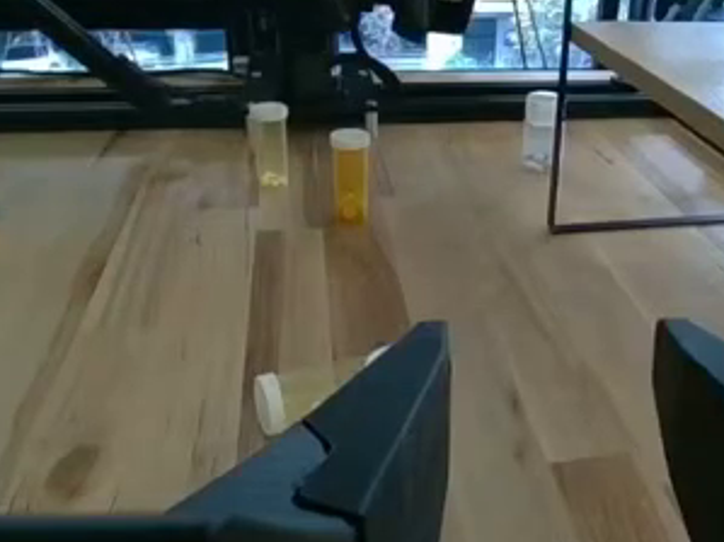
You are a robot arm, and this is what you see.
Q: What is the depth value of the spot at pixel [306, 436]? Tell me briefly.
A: Looks like 2.9 inches.
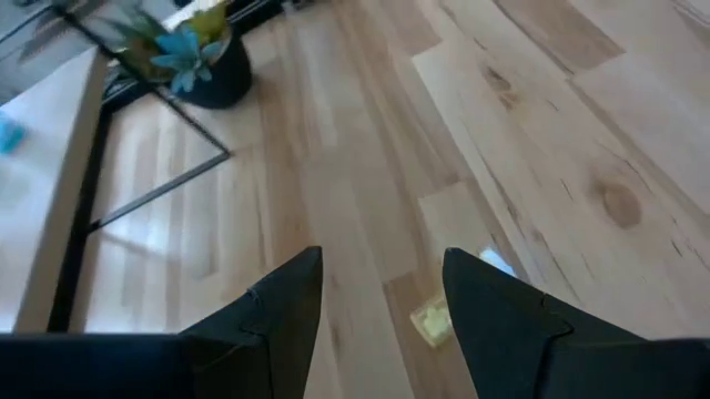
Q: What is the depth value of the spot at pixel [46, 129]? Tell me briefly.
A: Looks like 9.0 inches.
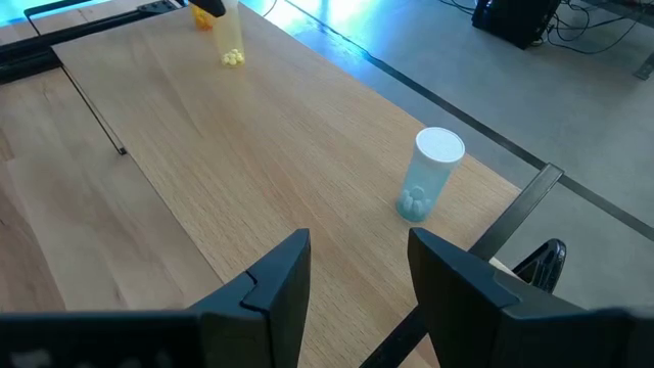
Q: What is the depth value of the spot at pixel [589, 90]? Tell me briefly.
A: Looks like 81.4 inches.
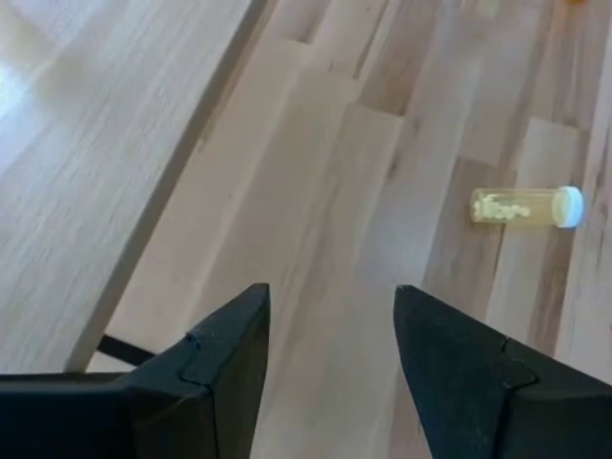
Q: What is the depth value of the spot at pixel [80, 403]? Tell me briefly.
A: Looks like 1.3 inches.
